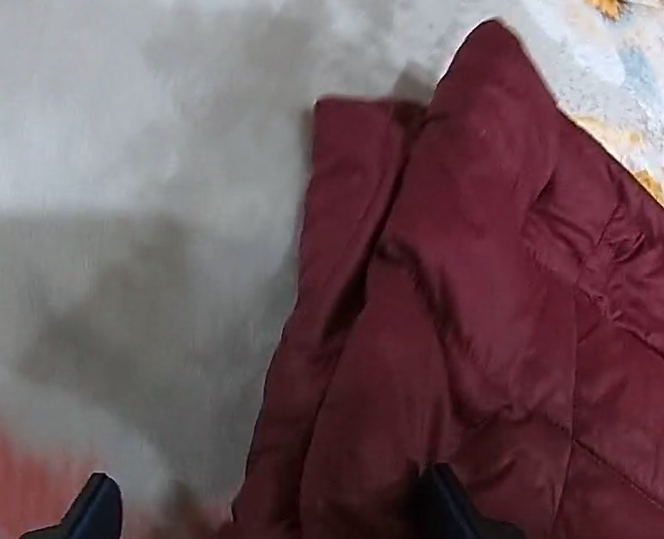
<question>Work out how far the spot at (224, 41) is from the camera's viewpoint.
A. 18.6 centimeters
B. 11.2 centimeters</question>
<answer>A. 18.6 centimeters</answer>
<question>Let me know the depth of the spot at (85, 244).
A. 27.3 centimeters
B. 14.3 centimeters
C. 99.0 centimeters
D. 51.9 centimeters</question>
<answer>B. 14.3 centimeters</answer>
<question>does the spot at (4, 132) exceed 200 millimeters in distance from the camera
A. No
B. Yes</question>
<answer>A. No</answer>
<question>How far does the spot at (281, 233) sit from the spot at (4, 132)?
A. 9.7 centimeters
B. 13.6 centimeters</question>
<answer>A. 9.7 centimeters</answer>
